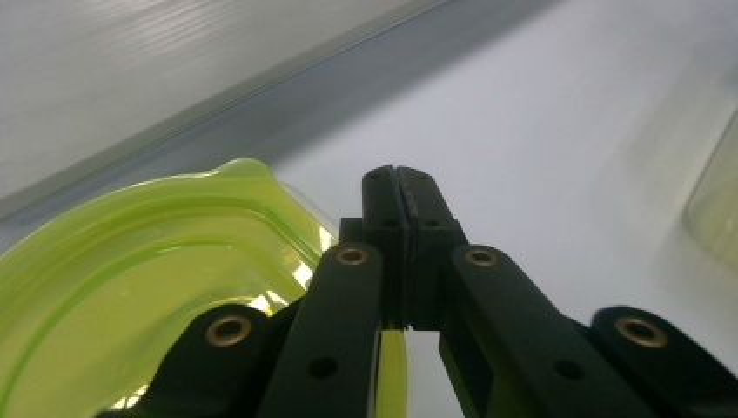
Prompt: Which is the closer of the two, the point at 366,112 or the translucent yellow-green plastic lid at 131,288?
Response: translucent yellow-green plastic lid at 131,288

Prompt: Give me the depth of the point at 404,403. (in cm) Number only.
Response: 13.5

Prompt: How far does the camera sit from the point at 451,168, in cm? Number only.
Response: 19.3

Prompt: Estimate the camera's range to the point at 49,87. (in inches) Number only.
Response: 6.5

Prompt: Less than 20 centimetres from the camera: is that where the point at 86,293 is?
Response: yes

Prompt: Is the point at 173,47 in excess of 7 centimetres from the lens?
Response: yes

